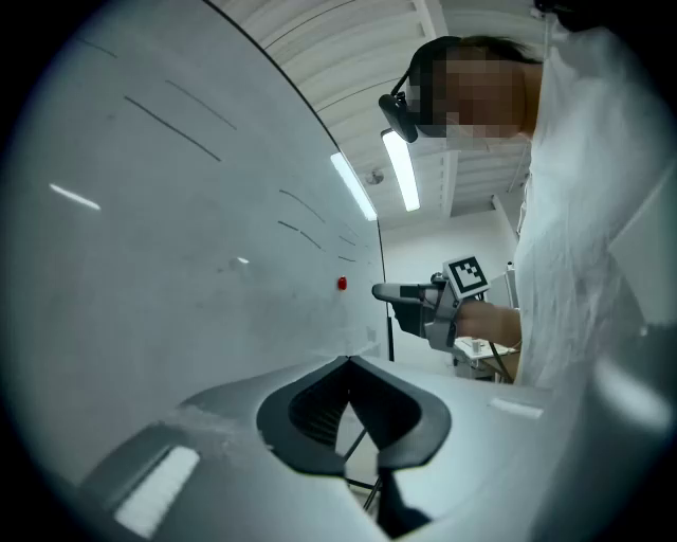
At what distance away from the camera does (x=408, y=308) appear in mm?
266

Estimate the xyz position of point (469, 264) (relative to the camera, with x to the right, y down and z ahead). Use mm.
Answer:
(199, -11, 207)

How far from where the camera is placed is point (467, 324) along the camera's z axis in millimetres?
192

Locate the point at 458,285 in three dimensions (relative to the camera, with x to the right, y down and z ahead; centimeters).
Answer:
(17.0, 2.1, 19.8)

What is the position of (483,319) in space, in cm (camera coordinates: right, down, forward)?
(21.0, 7.0, 18.1)

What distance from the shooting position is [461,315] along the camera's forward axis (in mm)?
197

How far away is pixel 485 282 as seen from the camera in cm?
19.0

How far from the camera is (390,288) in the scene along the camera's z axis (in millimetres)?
261

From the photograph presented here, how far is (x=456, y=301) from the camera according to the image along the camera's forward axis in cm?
19.6

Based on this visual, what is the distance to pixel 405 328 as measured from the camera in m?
0.270

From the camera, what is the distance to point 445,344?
19.9 centimetres

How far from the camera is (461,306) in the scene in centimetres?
19.6
